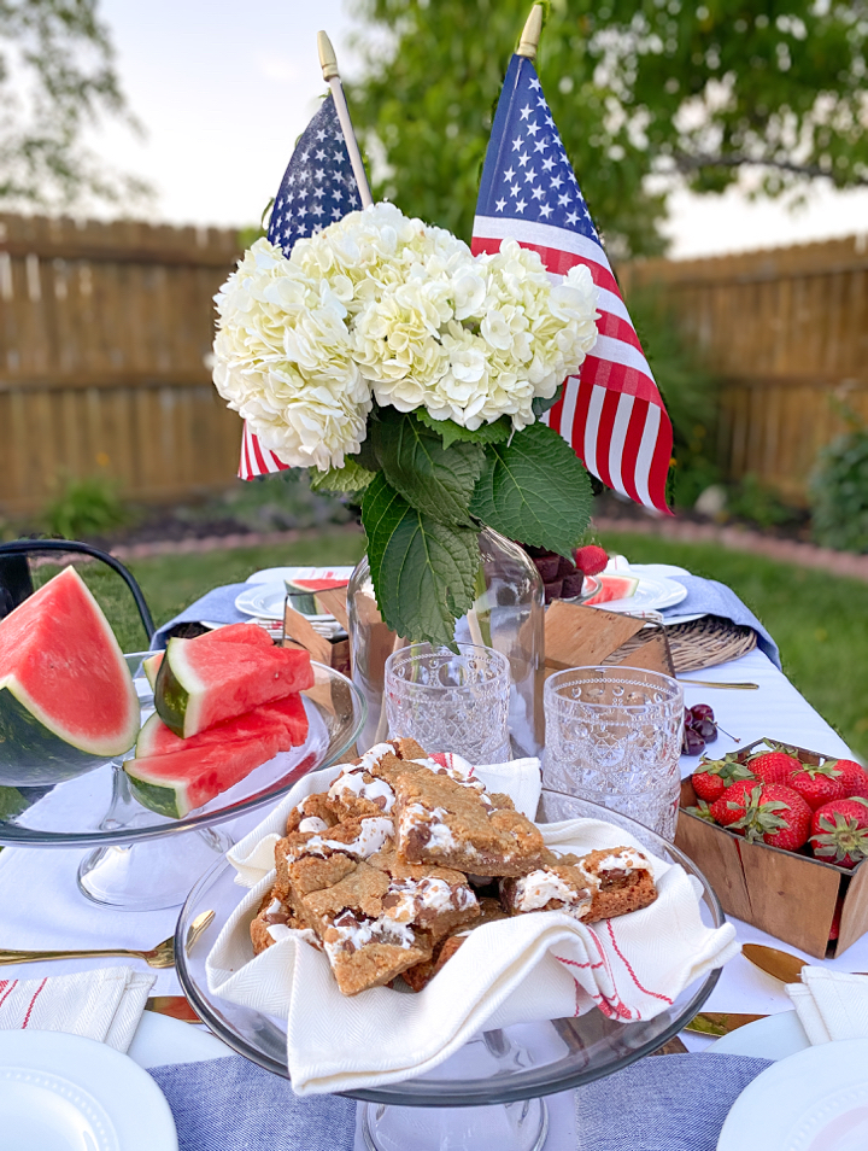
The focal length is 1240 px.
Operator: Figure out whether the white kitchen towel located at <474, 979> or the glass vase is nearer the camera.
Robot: The white kitchen towel, I think.
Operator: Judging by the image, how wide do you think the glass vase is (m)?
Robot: Probably around 0.149 metres.
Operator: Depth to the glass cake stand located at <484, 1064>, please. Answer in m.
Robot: Its depth is about 0.613 metres.
